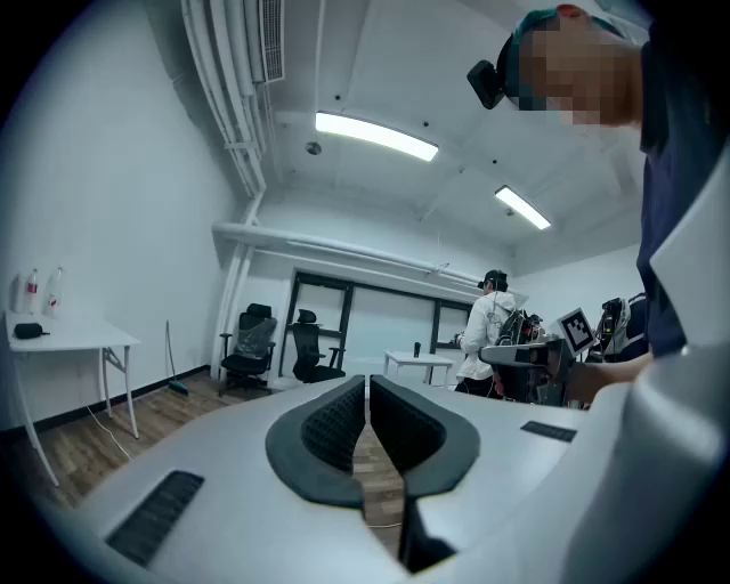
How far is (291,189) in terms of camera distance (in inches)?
101.41

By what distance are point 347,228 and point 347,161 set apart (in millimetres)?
1069

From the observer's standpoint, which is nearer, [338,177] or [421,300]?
[338,177]

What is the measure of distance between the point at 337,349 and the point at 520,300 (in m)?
4.099

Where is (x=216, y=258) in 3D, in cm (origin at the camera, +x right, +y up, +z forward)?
(-228.2, 50.7, 208.1)

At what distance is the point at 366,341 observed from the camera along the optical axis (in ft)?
9.830

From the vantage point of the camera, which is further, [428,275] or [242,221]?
[428,275]

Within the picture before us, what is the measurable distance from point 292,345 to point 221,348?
1.098m

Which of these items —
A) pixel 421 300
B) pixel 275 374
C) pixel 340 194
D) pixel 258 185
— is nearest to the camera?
pixel 258 185

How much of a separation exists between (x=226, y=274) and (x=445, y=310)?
13.623 feet

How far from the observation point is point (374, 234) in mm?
2812

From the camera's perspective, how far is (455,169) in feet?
6.798

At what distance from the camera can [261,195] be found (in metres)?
2.155

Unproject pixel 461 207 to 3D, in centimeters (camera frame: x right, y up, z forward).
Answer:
(175.1, 159.6, 281.4)

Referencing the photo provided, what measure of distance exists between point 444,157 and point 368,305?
103.60 inches

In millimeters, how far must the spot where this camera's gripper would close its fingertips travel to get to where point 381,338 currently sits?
3075

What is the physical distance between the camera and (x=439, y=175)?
7.376 feet

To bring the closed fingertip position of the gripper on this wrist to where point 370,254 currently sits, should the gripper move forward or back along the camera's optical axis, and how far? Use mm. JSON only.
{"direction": "forward", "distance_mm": 2185}

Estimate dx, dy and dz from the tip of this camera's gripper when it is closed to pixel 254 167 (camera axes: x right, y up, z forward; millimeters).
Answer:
(-1467, 1671, 1594)

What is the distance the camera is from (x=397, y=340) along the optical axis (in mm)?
3133

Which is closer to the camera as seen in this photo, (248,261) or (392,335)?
(248,261)

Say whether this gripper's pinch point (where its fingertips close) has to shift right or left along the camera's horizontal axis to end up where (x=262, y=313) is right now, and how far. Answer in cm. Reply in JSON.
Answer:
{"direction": "left", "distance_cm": 154.4}

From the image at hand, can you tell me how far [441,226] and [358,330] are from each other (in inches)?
102.98

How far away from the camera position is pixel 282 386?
2290 millimetres

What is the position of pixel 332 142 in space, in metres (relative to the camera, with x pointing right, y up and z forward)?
(-0.502, 2.131, 1.966)

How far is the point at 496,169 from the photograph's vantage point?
1.894 m

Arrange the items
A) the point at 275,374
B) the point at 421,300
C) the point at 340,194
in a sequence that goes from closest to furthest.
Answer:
1. the point at 275,374
2. the point at 340,194
3. the point at 421,300
